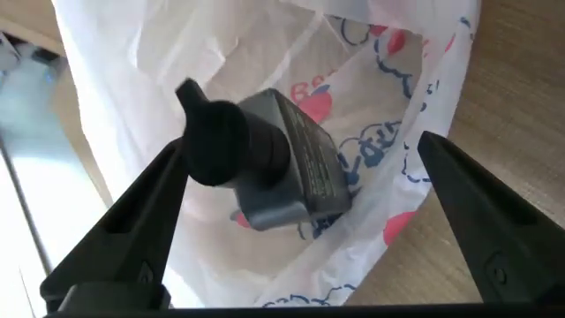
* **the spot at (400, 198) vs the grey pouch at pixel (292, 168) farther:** spot at (400, 198)
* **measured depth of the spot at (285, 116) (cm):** 14
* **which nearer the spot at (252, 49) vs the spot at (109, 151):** spot at (109, 151)
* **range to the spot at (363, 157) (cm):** 20
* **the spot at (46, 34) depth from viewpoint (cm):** 41
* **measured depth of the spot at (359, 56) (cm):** 22
